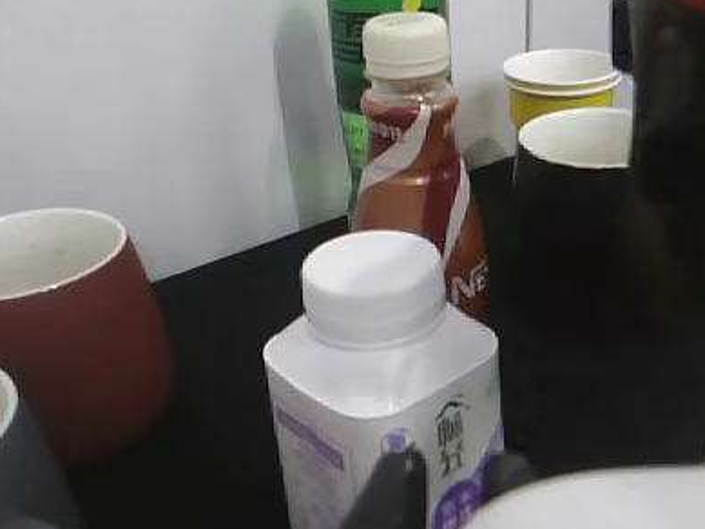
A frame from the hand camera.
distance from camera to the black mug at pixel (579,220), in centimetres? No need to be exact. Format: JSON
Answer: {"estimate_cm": 39}
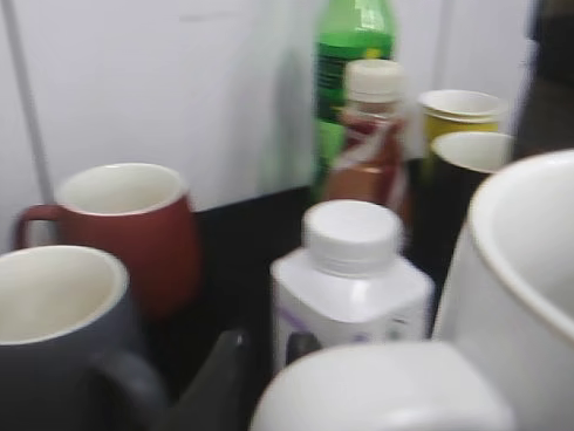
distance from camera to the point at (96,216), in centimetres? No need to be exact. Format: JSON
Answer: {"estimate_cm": 32}
